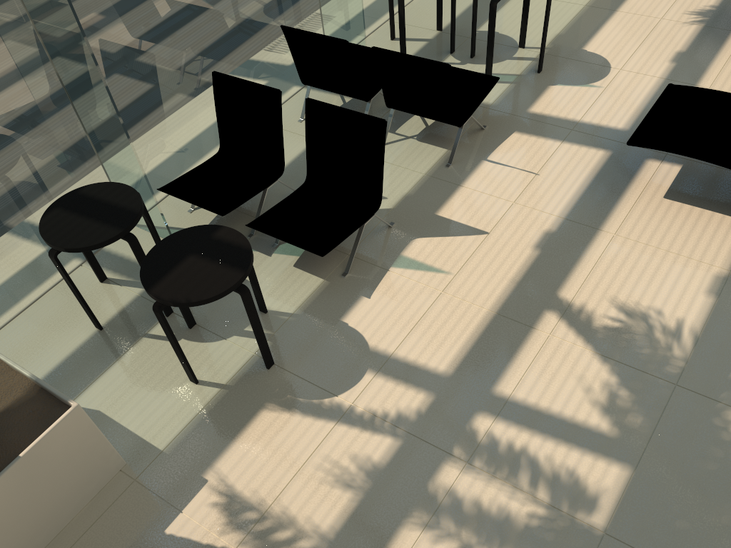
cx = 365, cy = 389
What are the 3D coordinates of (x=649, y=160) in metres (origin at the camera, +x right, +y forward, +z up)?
(2.34, 5.12, 1.89)

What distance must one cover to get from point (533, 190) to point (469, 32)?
278cm

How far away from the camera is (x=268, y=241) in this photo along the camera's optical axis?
4.96 meters

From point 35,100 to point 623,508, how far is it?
451cm

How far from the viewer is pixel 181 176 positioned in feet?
16.5

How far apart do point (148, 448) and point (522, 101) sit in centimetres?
457

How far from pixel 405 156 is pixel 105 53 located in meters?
2.46

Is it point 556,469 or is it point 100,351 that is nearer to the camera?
point 556,469

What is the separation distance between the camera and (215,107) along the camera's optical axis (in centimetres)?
505

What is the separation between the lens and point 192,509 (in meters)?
3.61

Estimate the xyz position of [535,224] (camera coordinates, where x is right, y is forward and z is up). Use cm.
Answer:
(131, 478, 127)

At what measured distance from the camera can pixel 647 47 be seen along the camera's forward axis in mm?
6170

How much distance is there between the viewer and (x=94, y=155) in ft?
15.4

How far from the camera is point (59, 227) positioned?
13.3ft

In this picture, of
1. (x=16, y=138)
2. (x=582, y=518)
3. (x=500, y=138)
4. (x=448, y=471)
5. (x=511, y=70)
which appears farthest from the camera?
(x=511, y=70)

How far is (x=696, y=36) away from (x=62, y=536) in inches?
283

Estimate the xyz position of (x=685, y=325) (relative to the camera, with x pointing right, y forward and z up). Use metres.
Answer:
(2.10, 4.08, 0.42)

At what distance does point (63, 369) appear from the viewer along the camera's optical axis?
434cm

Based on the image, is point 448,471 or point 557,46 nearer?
point 448,471

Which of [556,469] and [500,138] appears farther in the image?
[500,138]

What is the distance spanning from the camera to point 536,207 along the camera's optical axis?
4904 mm

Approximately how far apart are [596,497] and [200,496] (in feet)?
7.39

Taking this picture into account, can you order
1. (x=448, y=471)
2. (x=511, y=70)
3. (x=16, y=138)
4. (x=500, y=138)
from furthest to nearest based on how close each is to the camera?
(x=511, y=70) > (x=500, y=138) > (x=16, y=138) > (x=448, y=471)
